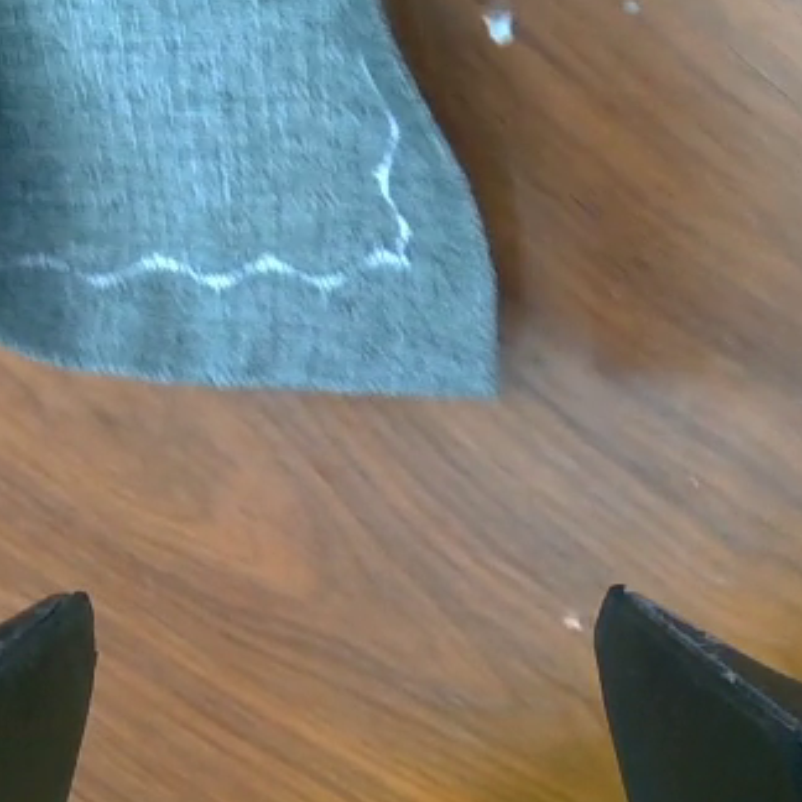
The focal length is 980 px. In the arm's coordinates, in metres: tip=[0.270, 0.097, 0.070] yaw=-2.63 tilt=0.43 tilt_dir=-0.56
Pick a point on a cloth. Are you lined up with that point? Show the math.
Cloth: at (129, 110)
Going straight down, the gripper lands at: (410, 438)
Offset right in the image ≈ -0.054 m
Offset up in the image ≈ 0.063 m
Image right, in the arm's axes = (cos(yaw), sin(yaw)) = (cos(-2.63), sin(-2.63)) = (-0.872, -0.490)
Image up, in the arm's axes = (-sin(yaw), cos(yaw)) = (0.490, -0.872)
Move = offset right × image right + offset up × image up = -0.054 × (-0.872, -0.490) + 0.063 × (0.490, -0.872) = (0.078, -0.028) m
New position = tip + move = (0.270, 0.097) + (0.078, -0.028) = (0.348, 0.069) m
Length of the move = √(0.078² + (-0.028)²) = 0.083 m
Lined up (within 0.02 m)? 0.083 ≥ 0.02, so no
